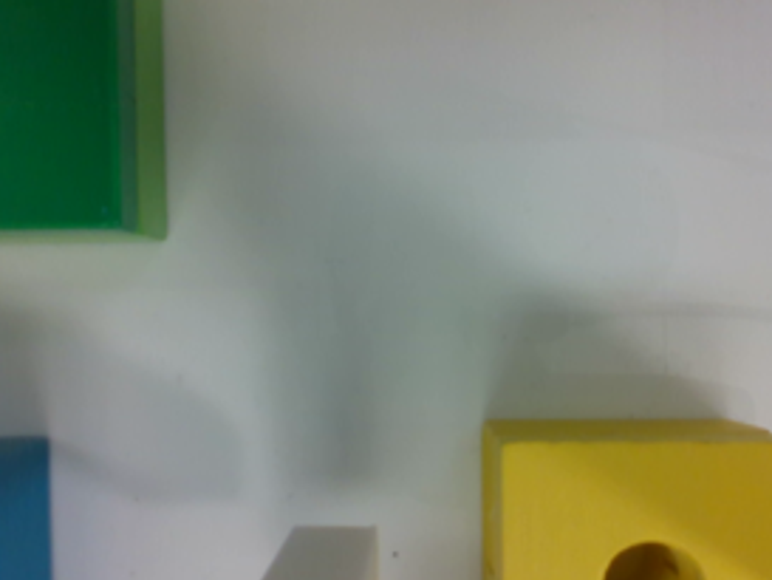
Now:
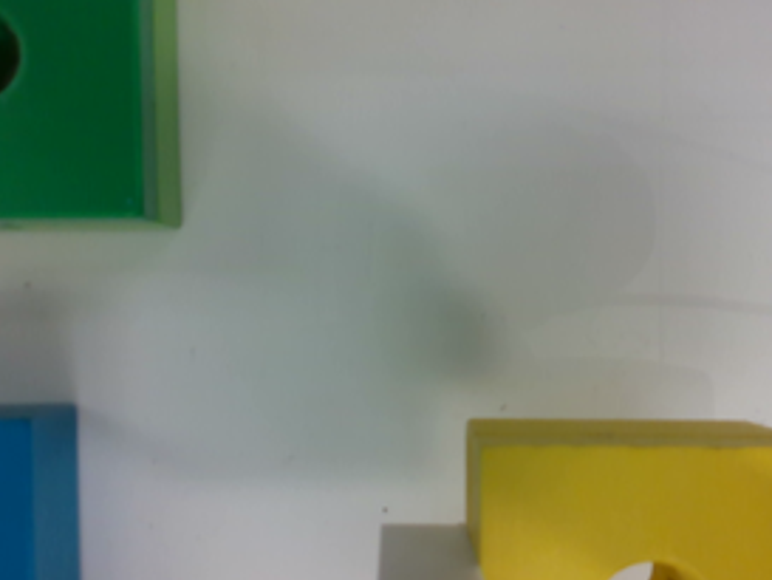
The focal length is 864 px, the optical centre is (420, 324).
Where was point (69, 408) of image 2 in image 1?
[39, 442]
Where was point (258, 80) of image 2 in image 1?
[246, 78]
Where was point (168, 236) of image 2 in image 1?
[151, 249]
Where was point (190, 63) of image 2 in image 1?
[172, 60]
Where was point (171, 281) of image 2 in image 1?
[152, 299]
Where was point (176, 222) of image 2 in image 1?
[161, 234]
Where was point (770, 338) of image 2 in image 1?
out of view
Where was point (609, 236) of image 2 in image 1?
[630, 243]
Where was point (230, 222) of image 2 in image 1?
[217, 233]
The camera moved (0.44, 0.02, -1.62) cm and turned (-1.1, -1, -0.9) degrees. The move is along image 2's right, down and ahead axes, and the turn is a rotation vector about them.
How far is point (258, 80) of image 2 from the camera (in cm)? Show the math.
Same point in image 1: (246, 78)
Lens distortion: small
With the camera's turn undone = (246, 78) rotated by (1.1, 1, 0.9) degrees = (265, 58)
Disparity in y = 58 - 80 = -22 px
Pixels from centre = 58 - 324 = -266 px
Depth = (focal length · move down - pixels from centre · move ahead) / disparity = (864 · 0.02 - (-266) · (-1.62)) / (-22) = (17.28 - 430.92) / (-22) = -413.64 / (-22) = 18.8 cm
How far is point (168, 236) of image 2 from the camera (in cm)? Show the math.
Same point in image 1: (151, 249)
Lens distortion: small
With the camera's turn undone = (151, 249) rotated by (1.1, 1, 0.9) degrees = (168, 229)
Disparity in y = 229 - 236 = -7 px, too small to triangulate
Depth by eye ≈ 19.1 cm
